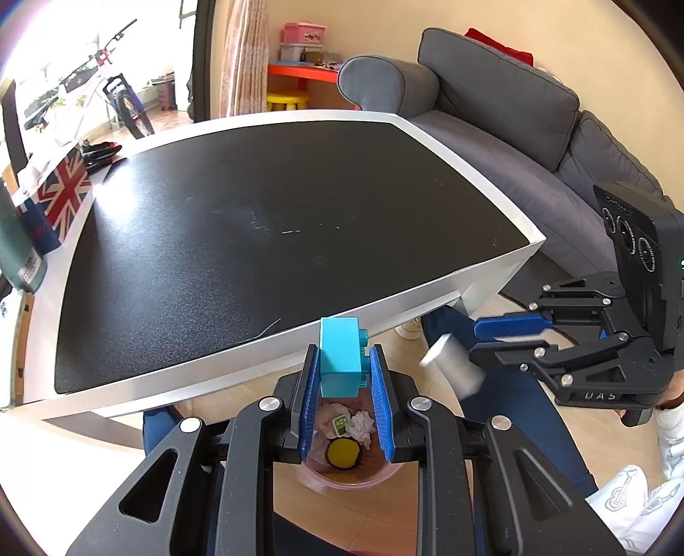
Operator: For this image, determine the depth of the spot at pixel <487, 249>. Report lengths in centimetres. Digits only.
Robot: 31
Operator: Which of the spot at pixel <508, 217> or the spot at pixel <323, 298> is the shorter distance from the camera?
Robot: spot at pixel <323, 298>
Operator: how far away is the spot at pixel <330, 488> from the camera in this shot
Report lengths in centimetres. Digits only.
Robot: 47
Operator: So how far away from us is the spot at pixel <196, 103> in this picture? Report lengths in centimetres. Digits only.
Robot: 103
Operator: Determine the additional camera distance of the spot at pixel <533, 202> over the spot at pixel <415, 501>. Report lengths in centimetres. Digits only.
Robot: 12
